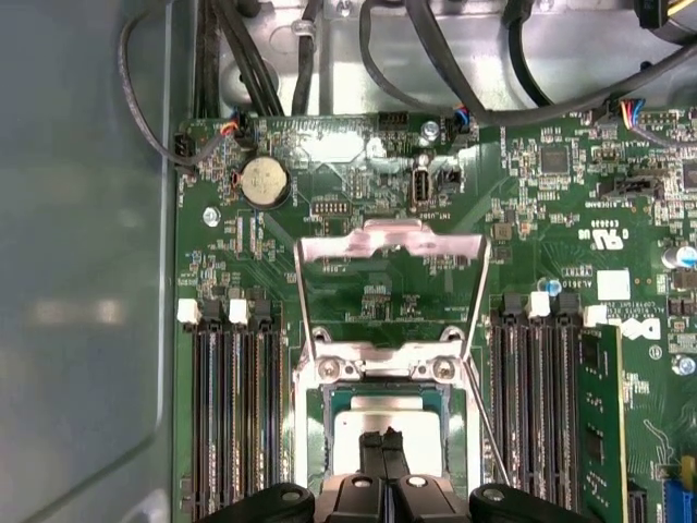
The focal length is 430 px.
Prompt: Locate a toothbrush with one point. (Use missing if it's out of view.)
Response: missing

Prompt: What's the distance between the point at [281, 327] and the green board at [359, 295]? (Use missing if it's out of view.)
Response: 0.036 meters

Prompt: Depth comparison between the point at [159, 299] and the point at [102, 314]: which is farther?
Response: the point at [159, 299]

